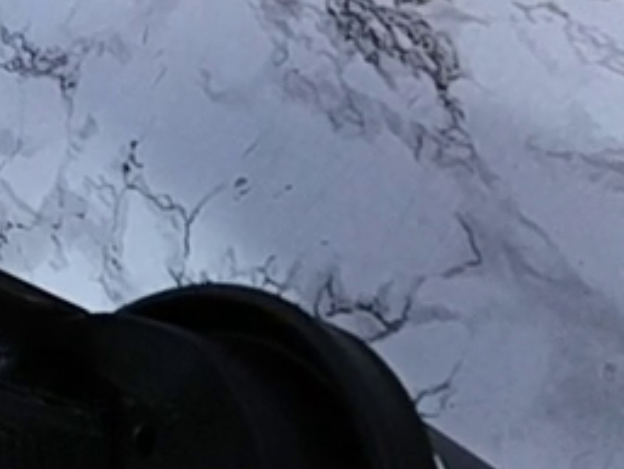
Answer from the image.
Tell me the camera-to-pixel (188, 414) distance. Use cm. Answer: 10 cm
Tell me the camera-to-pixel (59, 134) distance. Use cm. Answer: 32 cm
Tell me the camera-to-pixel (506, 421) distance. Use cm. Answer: 19 cm
